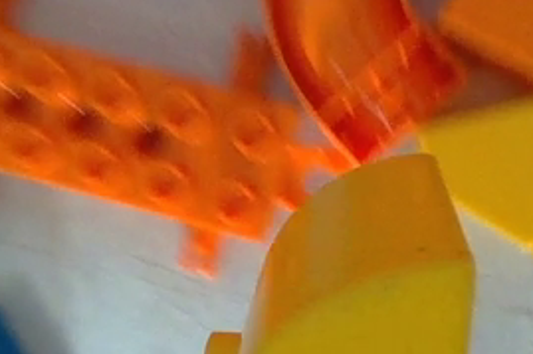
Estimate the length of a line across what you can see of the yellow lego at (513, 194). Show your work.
Real size ~ 3.0 cm
Edges: (494, 107), (525, 248)
Apparent size = sqrt((525 - 494)**2 + (248 - 107)**2) = 144 px
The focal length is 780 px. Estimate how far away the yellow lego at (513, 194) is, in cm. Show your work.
Distance = focal length * real size / apparent size = 780 * 3.0 / 144 = 16.2 cm
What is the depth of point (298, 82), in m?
0.18
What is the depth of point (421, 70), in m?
0.17
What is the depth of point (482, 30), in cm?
15.4
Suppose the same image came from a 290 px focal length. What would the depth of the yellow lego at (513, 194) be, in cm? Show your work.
Distance = focal length * real size / apparent size = 290 * 3.0 / 144 = 6.0 cm
